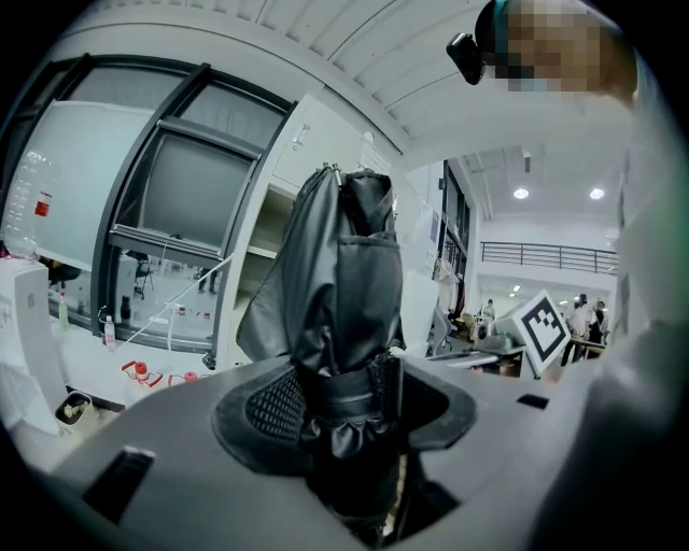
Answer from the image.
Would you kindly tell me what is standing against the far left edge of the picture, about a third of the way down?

A large clear plastic water bottle

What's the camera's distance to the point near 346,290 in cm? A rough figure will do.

7

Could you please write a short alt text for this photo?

A fisheye view of a white-walled indoor space with a black fabric-covered object standing upright in the centre.

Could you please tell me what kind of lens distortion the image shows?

Strong fisheye distortion with dark corners

